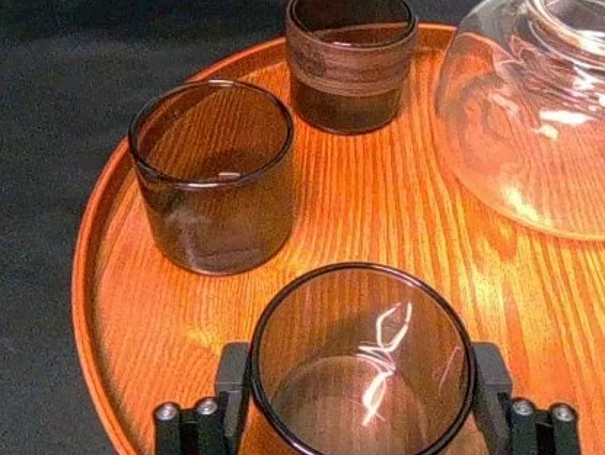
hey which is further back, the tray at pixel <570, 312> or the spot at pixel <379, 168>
The spot at pixel <379, 168> is further.
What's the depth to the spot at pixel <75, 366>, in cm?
23.5 centimetres.
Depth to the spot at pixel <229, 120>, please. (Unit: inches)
About 10.7 inches from the camera.
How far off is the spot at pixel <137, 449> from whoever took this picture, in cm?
It's roughly 20.1 centimetres from the lens.
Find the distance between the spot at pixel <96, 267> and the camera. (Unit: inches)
Depth: 10.3 inches.
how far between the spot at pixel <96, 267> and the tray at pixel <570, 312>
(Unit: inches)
It comes to 8.2 inches.
